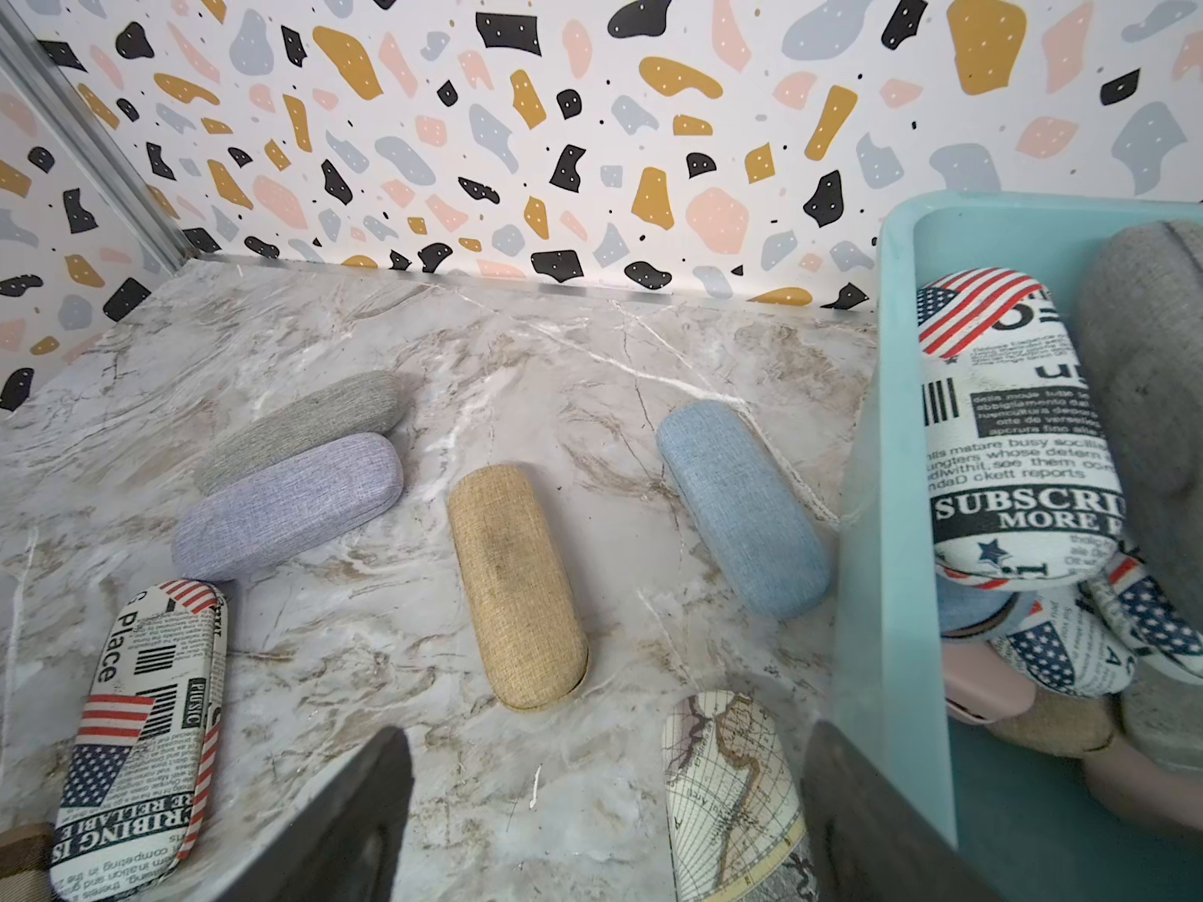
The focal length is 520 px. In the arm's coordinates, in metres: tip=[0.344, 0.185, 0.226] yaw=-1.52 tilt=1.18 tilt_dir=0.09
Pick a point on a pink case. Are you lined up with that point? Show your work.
Pink case: pixel (1152, 797)
Where the gripper would land if lowered straight down: (654, 866)
Offset right in the image ≈ 0.209 m
Offset up in the image ≈ 0.017 m
Image right, in the arm's axes = (cos(yaw), sin(yaw)) = (cos(-1.52), sin(-1.52)) = (0.051, -0.999)
Image up, in the arm's axes = (-sin(yaw), cos(yaw)) = (0.999, 0.051)
Move = offset right × image right + offset up × image up = 0.209 × (0.051, -0.999) + 0.017 × (0.999, 0.051) = (0.028, -0.208) m
New position = tip + move = (0.344, 0.185) + (0.028, -0.208) = (0.372, -0.023) m
Distance to move = √(0.028² + (-0.208)²) = 0.210 m
Lined up (within 0.02 m)? 0.210 ≥ 0.02, so no
